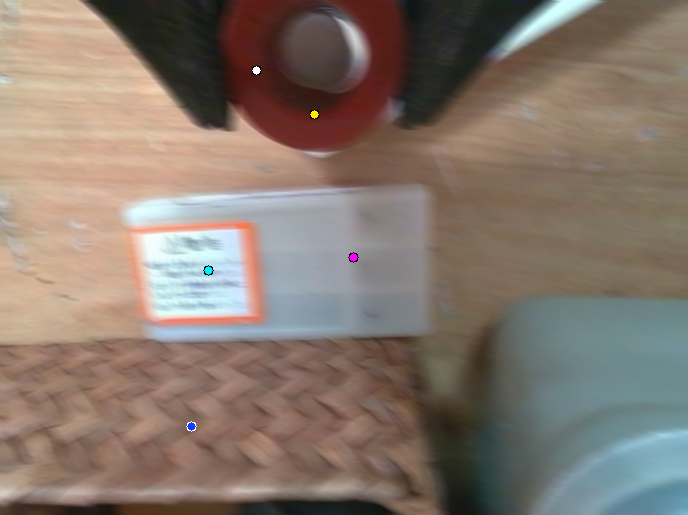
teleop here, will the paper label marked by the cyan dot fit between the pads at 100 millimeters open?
Yes
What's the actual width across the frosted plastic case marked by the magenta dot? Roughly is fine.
49 millimeters
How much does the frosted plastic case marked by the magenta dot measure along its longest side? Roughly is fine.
95 millimeters
